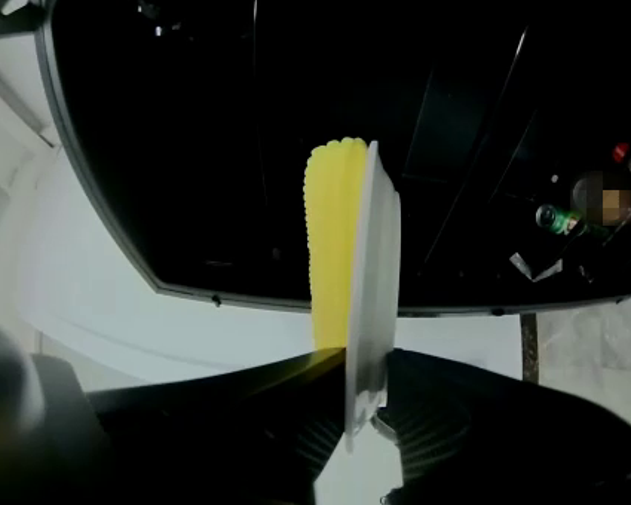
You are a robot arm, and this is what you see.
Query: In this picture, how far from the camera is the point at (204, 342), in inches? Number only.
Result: 26.9
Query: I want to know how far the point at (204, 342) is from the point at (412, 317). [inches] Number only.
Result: 25.9
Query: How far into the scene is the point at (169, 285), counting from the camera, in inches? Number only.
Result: 11.7
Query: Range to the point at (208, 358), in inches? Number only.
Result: 26.4
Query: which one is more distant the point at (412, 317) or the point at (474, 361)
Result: point at (474, 361)
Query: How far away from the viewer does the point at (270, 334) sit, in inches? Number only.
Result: 26.5
